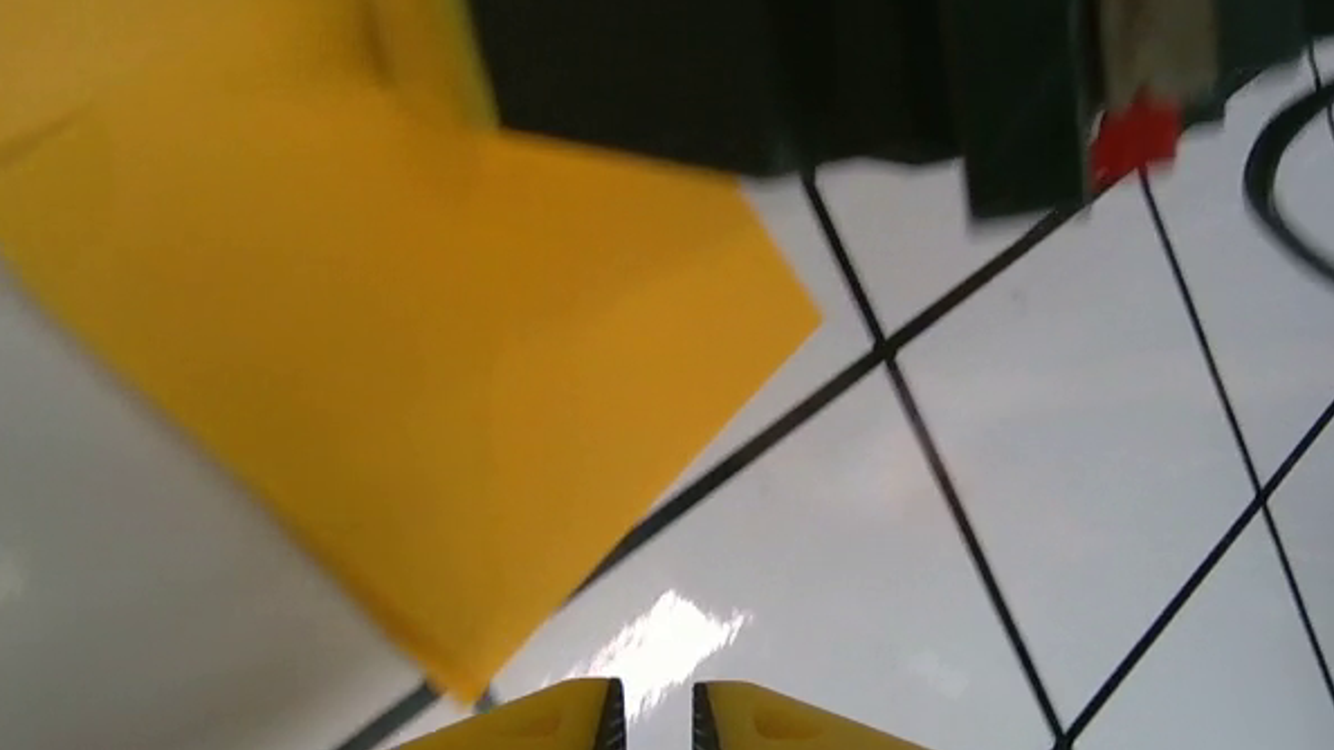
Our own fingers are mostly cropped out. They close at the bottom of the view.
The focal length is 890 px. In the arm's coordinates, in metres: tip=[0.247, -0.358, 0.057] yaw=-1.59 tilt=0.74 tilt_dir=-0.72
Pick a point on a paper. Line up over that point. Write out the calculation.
Paper: pixel (430, 369)
Spot straight below the gripper: (497, 642)
Offset right in the image ≈ -0.012 m
Offset up in the image ≈ 0.041 m
Image right, in the arm's axes = (cos(yaw), sin(yaw)) = (cos(-1.59), sin(-1.59)) = (-0.019, -1.000)
Image up, in the arm's axes = (-sin(yaw), cos(yaw)) = (1.000, -0.019)
Move = offset right · image right + offset up · image up = -0.012 · (-0.019, -1.000) + 0.041 · (1.000, -0.019) = (0.041, 0.011) m
Target = tip + move = (0.247, -0.358) + (0.041, 0.011) = (0.288, -0.347) m
Distance to move = √(0.041² + 0.011²) = 0.042 m
Already lined up (within 0.02 m)? 0.042 ≥ 0.02, so no
